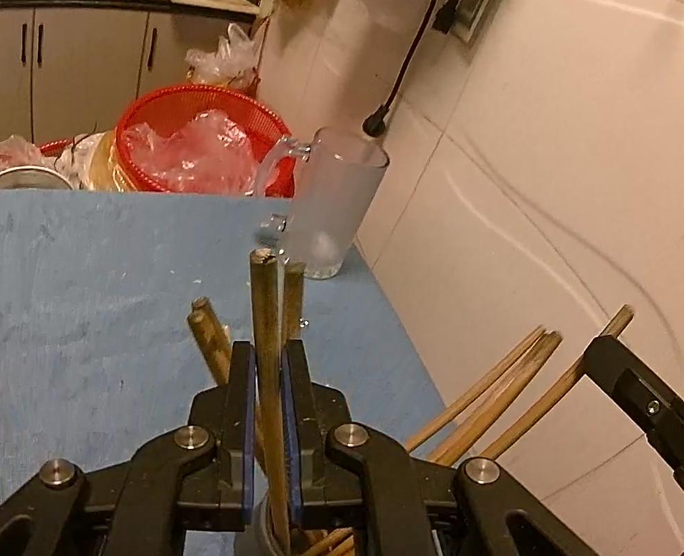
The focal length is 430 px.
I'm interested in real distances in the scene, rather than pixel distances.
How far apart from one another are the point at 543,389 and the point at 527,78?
1.131 feet

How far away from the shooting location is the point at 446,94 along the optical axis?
0.537 meters

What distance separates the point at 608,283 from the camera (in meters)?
0.365

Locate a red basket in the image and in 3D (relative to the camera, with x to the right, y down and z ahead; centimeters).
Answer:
(200, 149), at (-22.1, -20.4, 63.1)

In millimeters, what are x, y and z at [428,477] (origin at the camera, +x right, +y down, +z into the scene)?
(19, 39, 78)

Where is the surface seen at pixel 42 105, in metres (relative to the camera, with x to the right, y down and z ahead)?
(-0.942, -0.553, 1.041)

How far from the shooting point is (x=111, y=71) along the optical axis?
42.32 inches

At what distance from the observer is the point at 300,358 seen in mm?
114

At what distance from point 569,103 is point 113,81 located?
4.180 feet

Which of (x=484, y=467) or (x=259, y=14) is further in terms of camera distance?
(x=259, y=14)

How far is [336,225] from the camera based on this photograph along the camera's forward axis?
440mm

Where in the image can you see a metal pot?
[21, 180]

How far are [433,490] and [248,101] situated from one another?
0.861m

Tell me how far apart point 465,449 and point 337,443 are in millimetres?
147

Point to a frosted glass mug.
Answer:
(333,211)

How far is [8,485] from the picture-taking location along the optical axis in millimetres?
199

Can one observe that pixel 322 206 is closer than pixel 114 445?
No

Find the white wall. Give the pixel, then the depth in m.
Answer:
[608,149], 0.351 m

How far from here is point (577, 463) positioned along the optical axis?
380 millimetres

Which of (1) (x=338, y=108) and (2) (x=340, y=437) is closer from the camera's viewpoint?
(2) (x=340, y=437)

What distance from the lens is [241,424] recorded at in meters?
0.086
